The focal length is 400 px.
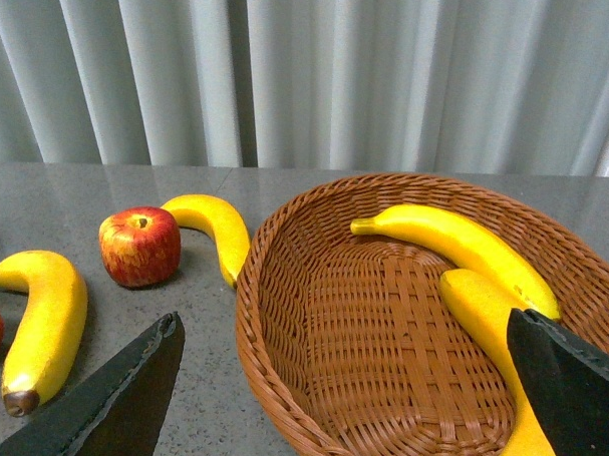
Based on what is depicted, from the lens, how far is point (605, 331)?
0.859ft

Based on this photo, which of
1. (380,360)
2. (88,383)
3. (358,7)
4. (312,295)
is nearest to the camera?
(88,383)

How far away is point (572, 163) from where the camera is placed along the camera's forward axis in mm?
614

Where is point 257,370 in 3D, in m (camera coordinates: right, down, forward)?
(-0.024, 0.071, 0.198)

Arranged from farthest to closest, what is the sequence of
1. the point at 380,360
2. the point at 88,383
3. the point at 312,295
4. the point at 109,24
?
the point at 109,24
the point at 312,295
the point at 380,360
the point at 88,383

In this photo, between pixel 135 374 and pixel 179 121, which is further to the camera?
pixel 179 121

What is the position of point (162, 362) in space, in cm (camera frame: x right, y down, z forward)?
(-3.2, 3.0, 8.8)

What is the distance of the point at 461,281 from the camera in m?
0.305

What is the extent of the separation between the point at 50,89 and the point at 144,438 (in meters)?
0.676

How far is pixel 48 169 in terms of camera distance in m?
0.618

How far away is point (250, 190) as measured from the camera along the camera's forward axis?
553 mm

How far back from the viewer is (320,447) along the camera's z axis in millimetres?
165

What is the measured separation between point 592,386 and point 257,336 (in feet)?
0.550

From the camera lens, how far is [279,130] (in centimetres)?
61.5

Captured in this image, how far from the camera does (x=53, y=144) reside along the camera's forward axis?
639 mm

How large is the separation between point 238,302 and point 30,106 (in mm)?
562

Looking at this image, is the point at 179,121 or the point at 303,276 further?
the point at 179,121

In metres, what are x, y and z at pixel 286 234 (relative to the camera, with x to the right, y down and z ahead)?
(-0.016, 0.005, 0.348)

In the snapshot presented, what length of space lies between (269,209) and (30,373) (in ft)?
1.024

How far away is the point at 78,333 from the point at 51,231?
0.222 m

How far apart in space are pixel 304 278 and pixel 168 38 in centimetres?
43.1

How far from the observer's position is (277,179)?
0.589 meters

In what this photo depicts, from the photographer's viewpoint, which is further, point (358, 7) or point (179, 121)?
point (179, 121)
